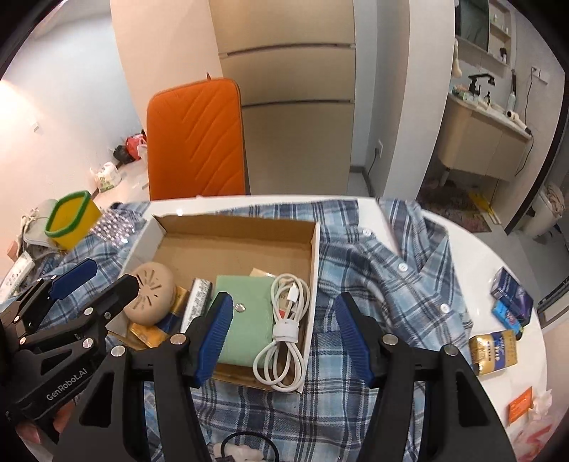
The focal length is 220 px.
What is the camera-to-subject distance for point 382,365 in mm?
62

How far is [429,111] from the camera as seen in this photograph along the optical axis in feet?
2.378

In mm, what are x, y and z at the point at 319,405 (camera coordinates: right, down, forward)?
(33, 154, 158)

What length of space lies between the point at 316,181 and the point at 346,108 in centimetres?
40.8

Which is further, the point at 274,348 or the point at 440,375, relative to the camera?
the point at 274,348

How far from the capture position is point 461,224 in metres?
1.182

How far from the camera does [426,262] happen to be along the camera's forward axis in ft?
0.778

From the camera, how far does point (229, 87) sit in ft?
1.227

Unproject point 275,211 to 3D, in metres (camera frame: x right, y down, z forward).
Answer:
(-0.014, -0.043, 0.328)

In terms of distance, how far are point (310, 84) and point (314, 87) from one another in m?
0.021

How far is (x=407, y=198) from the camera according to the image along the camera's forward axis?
1176 millimetres

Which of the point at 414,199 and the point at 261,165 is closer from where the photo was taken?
the point at 261,165

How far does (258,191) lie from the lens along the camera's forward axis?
3.742 ft

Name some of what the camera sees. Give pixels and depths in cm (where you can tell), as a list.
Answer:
- beige round disc (153,299): 20.5 cm
- green pouch (245,320): 19.7 cm
- white coiled cable (285,327)
- cardboard box (235,227): 27.9 cm
- white table (480,249)
- black tissue pack (197,306): 19.4 cm

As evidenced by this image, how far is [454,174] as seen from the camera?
137.0 centimetres

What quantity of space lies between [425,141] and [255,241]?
1.069 meters

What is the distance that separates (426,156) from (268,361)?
1.209m

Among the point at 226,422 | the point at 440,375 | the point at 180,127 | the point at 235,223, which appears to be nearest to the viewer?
the point at 440,375
